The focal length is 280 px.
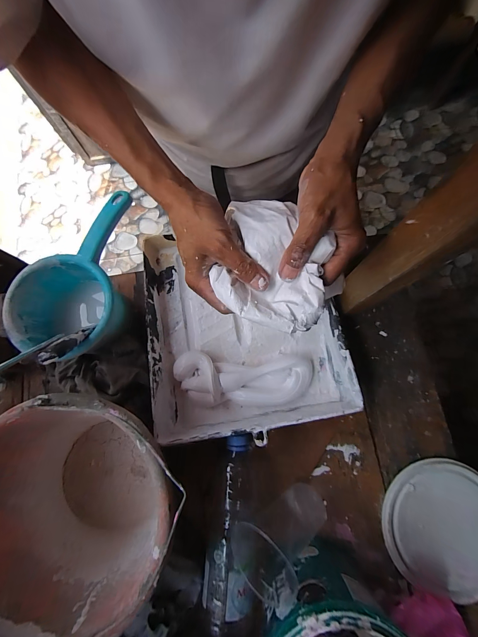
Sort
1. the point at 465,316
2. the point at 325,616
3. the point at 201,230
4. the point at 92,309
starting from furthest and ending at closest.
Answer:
the point at 465,316
the point at 92,309
the point at 325,616
the point at 201,230

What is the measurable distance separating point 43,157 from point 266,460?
6.412 ft

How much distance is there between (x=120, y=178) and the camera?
4.693ft

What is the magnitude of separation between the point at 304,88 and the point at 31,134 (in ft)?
6.607

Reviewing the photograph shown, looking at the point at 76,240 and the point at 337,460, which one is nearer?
the point at 337,460

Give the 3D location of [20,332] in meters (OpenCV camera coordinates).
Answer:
(-0.296, 0.019, 0.373)

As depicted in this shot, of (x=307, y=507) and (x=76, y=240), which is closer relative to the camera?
(x=307, y=507)

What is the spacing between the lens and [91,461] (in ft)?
1.430

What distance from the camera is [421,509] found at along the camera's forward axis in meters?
0.405

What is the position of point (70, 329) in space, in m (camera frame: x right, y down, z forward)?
(-0.279, 0.018, 0.458)

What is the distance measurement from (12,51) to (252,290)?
0.266 metres

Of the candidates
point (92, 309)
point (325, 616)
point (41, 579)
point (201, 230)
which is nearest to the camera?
point (201, 230)

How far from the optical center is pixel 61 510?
0.400 metres

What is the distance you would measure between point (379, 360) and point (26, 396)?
0.600 meters

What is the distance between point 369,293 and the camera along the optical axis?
0.341 metres

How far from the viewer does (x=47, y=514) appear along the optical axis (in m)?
0.383

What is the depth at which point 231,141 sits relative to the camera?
31.7cm

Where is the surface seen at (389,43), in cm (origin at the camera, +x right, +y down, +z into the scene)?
(12.2, -22.4, 22.4)

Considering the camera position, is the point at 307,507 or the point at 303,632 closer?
the point at 303,632

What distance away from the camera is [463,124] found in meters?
1.423

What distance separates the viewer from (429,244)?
22.6 centimetres

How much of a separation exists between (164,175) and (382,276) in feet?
0.807

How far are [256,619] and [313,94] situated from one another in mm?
616
